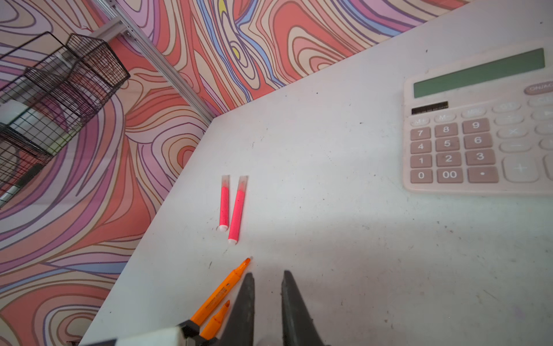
Is point column 309, row 120 nearer the camera than point column 159, row 170, or is it the reverse?
Answer:
Point column 309, row 120.
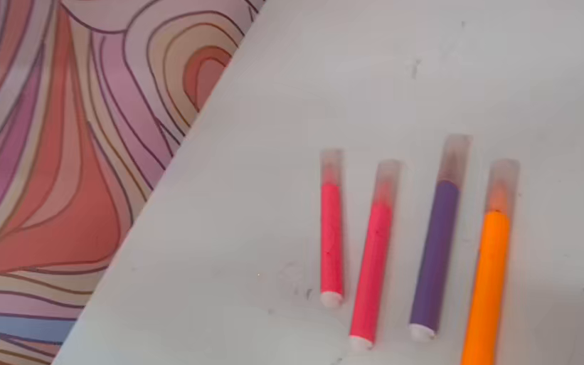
Is point column 491, row 144 nearer the camera than point column 167, row 228, or is it the reverse?
Answer:
Point column 491, row 144.
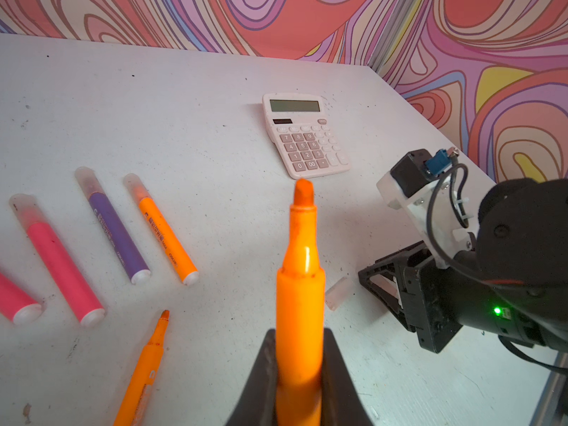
Is point column 344, row 293 nearer the camera than point column 211, row 36, or is it the reverse?
Answer:
Point column 344, row 293.
